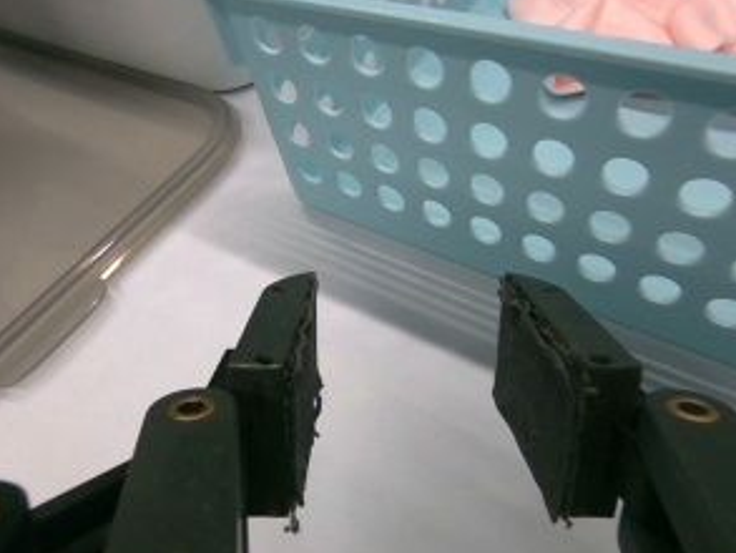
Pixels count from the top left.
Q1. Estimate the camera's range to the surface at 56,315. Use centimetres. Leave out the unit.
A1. 17.6

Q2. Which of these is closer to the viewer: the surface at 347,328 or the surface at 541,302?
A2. surface at 541,302

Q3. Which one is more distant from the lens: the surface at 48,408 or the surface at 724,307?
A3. surface at 48,408

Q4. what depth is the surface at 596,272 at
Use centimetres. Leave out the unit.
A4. 13.6

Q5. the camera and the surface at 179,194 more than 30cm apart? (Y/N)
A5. N

